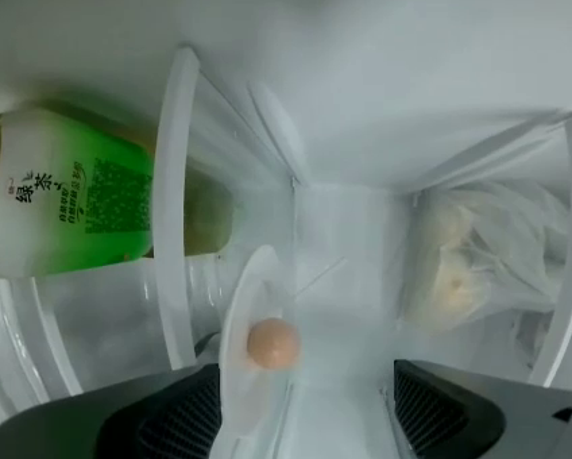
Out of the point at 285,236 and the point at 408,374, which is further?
the point at 285,236

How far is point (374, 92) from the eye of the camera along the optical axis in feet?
0.34

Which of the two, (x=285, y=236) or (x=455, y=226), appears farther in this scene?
(x=285, y=236)

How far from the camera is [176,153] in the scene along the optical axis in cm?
8.2

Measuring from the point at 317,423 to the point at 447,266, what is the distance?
0.33 metres

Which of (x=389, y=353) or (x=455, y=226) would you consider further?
(x=389, y=353)

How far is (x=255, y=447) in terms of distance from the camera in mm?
197

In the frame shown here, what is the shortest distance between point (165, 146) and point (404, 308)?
14.76 inches

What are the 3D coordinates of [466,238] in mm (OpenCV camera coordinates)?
(223, 2, 199)

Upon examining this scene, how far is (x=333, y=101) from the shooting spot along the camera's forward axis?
0.393 ft

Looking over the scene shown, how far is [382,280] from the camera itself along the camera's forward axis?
12.71 inches

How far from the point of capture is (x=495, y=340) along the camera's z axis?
218 mm

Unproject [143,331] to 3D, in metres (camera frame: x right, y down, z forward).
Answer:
(-0.328, 0.213, 0.381)

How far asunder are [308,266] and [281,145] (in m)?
0.22

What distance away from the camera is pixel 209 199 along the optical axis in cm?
22.5

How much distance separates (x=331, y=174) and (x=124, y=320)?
18.80 inches

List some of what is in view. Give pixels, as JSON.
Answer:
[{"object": "plate", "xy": [247, 439]}, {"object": "egg", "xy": [273, 343]}]

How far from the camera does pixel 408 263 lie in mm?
303
